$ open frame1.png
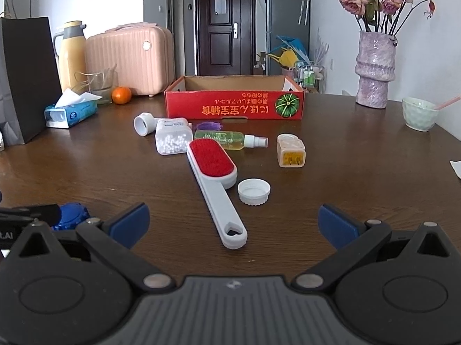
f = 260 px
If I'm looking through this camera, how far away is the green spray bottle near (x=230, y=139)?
450 millimetres

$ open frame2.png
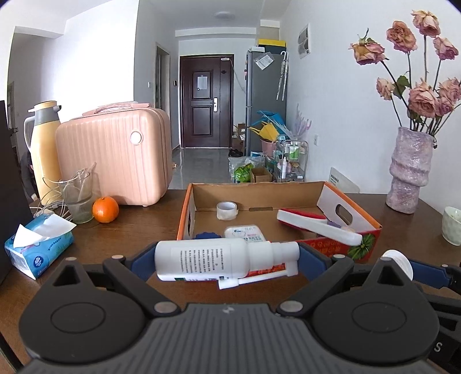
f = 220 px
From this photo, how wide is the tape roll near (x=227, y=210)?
47 millimetres

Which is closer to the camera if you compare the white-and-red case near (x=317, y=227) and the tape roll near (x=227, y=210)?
The white-and-red case

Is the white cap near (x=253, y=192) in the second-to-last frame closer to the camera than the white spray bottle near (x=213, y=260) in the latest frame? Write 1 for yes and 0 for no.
0

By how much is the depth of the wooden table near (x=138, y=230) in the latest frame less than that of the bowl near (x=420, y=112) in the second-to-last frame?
118 millimetres

